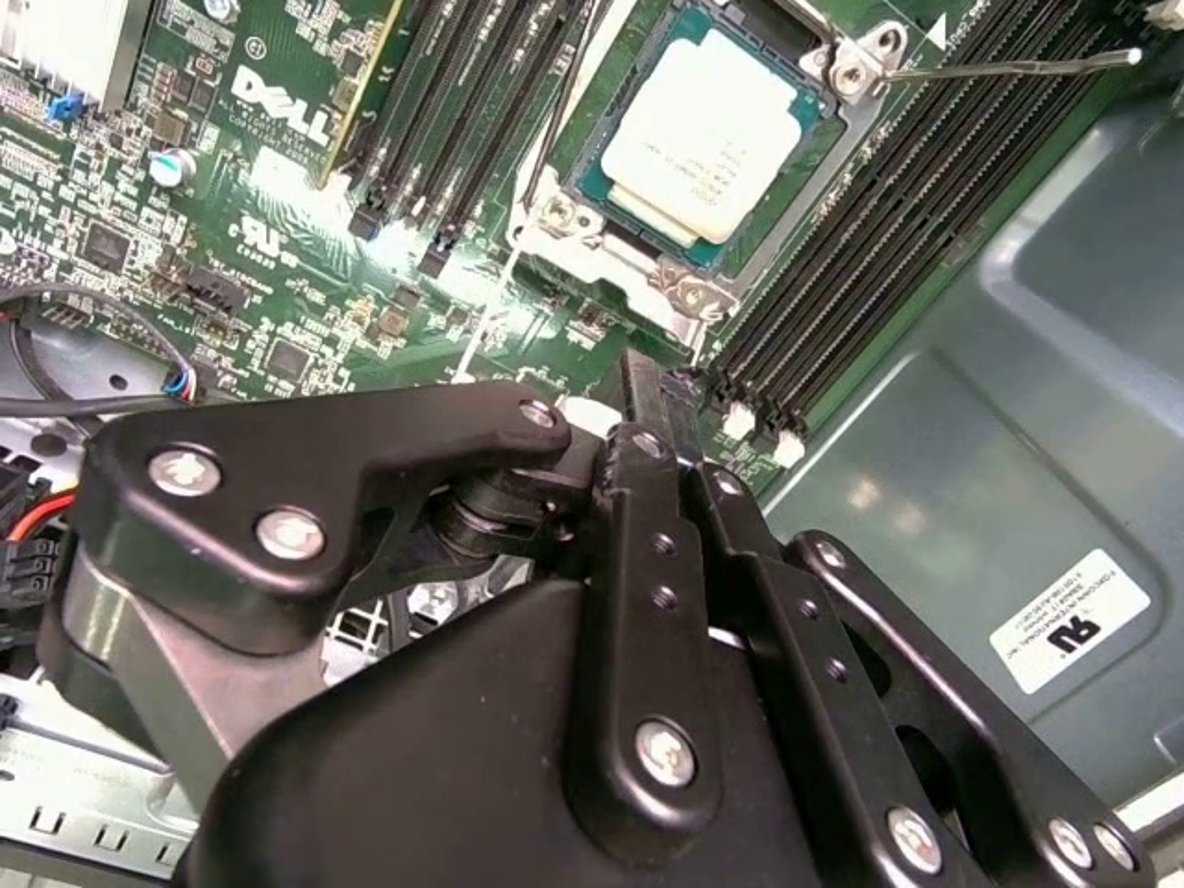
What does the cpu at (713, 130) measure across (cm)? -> About 4.3 cm across.
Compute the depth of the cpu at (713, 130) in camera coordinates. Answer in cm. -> It's about 19.2 cm away.
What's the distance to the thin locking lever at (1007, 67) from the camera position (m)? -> The thin locking lever at (1007, 67) sits about 0.149 m away.
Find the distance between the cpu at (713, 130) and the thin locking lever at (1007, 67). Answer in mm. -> About 68 mm.
